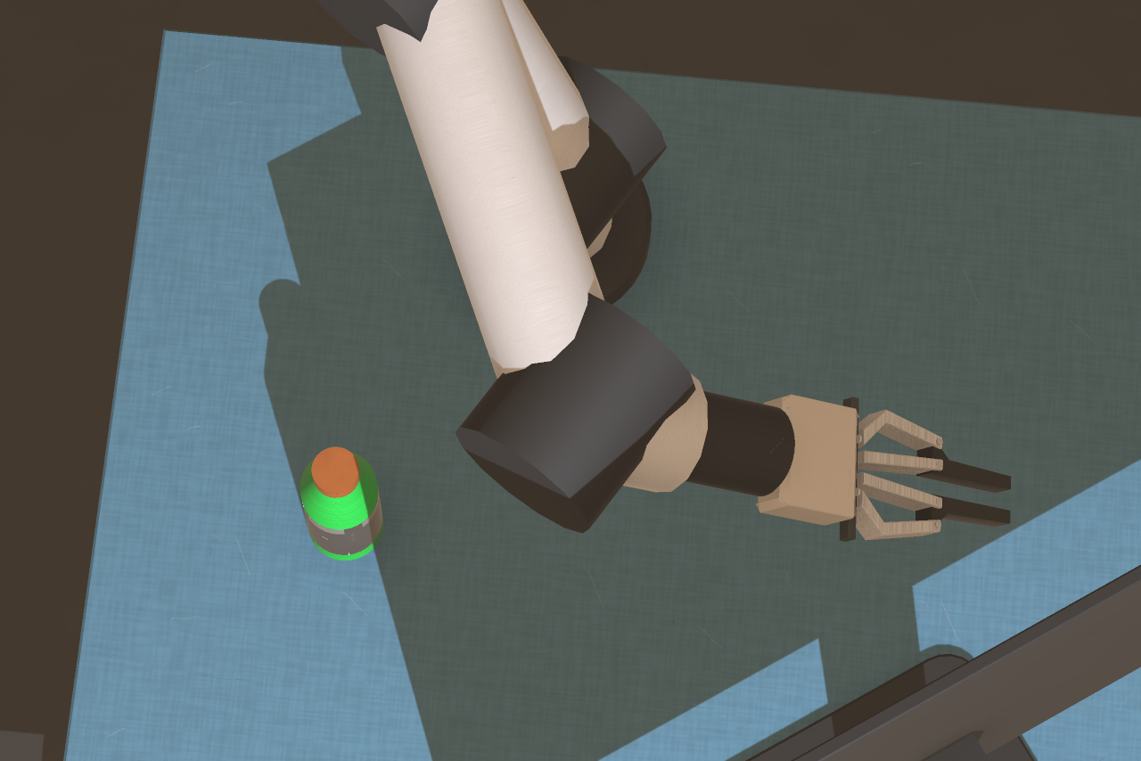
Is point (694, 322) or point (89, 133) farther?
point (89, 133)

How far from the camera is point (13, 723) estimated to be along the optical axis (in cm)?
310.7

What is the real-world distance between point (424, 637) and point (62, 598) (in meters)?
0.82

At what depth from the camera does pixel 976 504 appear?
2309 mm

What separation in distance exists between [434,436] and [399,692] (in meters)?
0.18

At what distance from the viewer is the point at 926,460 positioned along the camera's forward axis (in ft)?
7.51

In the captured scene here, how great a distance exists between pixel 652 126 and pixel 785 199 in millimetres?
186

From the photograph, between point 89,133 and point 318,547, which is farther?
point 89,133

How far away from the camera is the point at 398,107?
250.4cm

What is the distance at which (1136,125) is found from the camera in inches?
98.62

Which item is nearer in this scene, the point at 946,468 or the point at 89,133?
the point at 946,468

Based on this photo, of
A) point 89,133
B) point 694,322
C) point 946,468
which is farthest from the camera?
point 89,133

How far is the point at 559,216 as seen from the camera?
2.14 m

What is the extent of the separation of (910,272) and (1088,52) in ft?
2.93

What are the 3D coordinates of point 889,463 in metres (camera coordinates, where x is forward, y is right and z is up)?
(2.271, 0.200, -0.052)

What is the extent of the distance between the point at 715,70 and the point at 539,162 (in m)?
1.17

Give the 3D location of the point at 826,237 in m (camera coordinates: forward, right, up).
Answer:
(2.478, 0.176, 0.098)

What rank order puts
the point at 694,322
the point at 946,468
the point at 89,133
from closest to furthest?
the point at 946,468 < the point at 694,322 < the point at 89,133

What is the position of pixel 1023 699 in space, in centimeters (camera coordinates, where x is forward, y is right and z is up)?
(208.8, 26.2, -18.5)

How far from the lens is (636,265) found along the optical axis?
95.96 inches

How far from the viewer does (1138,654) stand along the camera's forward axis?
2.18 m

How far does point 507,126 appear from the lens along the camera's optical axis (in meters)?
2.13
